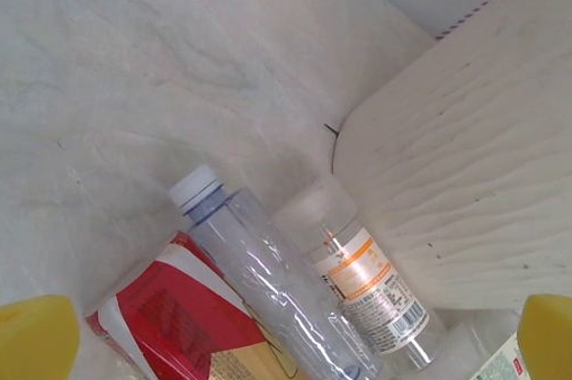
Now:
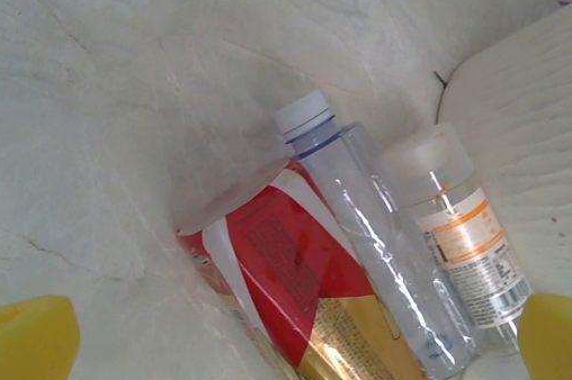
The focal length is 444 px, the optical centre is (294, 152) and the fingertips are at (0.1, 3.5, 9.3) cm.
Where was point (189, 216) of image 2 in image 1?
[98, 296]
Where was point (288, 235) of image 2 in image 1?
[177, 302]
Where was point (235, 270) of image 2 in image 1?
[131, 341]
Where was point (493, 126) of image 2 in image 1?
[372, 169]
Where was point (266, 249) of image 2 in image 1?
[157, 317]
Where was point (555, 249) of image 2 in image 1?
[438, 269]
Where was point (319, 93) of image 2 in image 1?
[206, 167]
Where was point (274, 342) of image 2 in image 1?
out of view
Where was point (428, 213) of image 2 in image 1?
[322, 258]
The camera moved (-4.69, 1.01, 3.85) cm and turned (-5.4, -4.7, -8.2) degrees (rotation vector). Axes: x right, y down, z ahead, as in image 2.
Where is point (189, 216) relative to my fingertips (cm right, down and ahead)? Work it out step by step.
In image 1: (98, 296)
Lens distortion: small
Without the rotation = (98, 296) rotated by (5.4, 4.7, 8.2) degrees = (129, 222)
Shift in x = 129 - 189 = -60 px
Pixels from centre = 129 - 294 = -165 px
Depth = (focal length × move right - pixels from centre × move ahead) / shift = (444 × (-4.69) - (-165) × 3.85) / (-60) = (-2082.36 - (-635.25)) / (-60) = -1447.11 / (-60) = 24.1 cm
Right of the camera = (x - centre x) × depth / focal length = (189 - 294) × 24.1 / 444 = -5.7 cm
Down from the camera = (y - centre y) × depth / focal length = (216 - 152) × 24.1 / 444 = 3.5 cm
From the fingertips = (right, down, depth) - fingertips = (-5.7, 3.5, 24.1) - (0.1, 3.5, 9.3) = (-5.8, 0.0, 14.8) cm
Between the fingers? no
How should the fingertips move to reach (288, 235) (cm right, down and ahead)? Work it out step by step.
In image 1: (177, 302)
Lens distortion: small
Without the rotation = (177, 302) rotated by (5.4, 4.7, 8.2) degrees = (201, 240)
Shift in x = 201 - 288 = -87 px
Pixels from centre = 201 - 294 = -93 px
Depth = (focal length × move right - pixels from centre × move ahead) / shift = (444 × (-4.69) - (-93) × 3.85) / (-87) = (-2082.36 - (-358.05)) / (-87) = -1724.31 / (-87) = 19.8 cm
Right of the camera = (x - centre x) × depth / focal length = (288 - 294) × 19.8 / 444 = -0.3 cm
Down from the camera = (y - centre y) × depth / focal length = (235 - 152) × 19.8 / 444 = 3.7 cm
From the fingertips = (right, down, depth) - fingertips = (-0.3, 3.7, 19.8) - (0.1, 3.5, 9.3) = (-0.4, 0.2, 10.5) cm
Between the fingers? no
